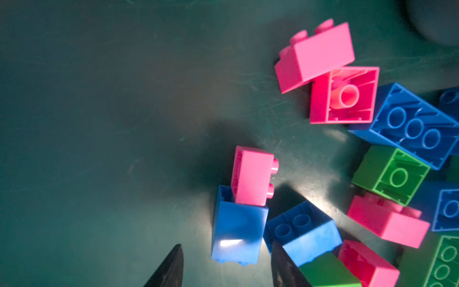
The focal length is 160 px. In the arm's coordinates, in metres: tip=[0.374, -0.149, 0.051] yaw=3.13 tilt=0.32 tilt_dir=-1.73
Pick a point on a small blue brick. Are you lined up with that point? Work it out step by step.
Small blue brick: pixel (238, 233)
Spot straight below the gripper: (225, 231)
Error right in the picture ~ 0.009 m
Error up in the picture ~ -0.001 m
Picture right, in the arm's axes = (cos(yaw), sin(yaw)) = (cos(3.13), sin(3.13)) = (-1.000, 0.012)
Picture up, in the arm's axes = (-sin(yaw), cos(yaw)) = (-0.012, -1.000)
Move = error right * picture right + error up * picture up = 0.009 * (-1.000, 0.012) + (-0.001) * (-0.012, -1.000) = (-0.009, 0.001) m
Goal = tip + move = (0.374, -0.149) + (-0.009, 0.001) = (0.365, -0.148) m
Length of the move = sqrt((-0.009)**2 + 0.001**2) = 0.009 m
Lined up (within 0.02 m)? 0.009 < 0.02, so yes
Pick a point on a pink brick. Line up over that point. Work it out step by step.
Pink brick: pixel (252, 176)
Spot straight below the gripper: (225, 231)
Error right in the picture ~ 0.018 m
Error up in the picture ~ 0.035 m
Picture right, in the arm's axes = (cos(yaw), sin(yaw)) = (cos(3.13), sin(3.13)) = (-1.000, 0.012)
Picture up, in the arm's axes = (-sin(yaw), cos(yaw)) = (-0.012, -1.000)
Move = error right * picture right + error up * picture up = 0.018 * (-1.000, 0.012) + 0.035 * (-0.012, -1.000) = (-0.018, -0.035) m
Goal = tip + move = (0.374, -0.149) + (-0.018, -0.035) = (0.356, -0.184) m
Length of the move = sqrt((-0.018)**2 + (-0.035)**2) = 0.039 m
Already lined up (within 0.02 m)? 0.039 >= 0.02, so no
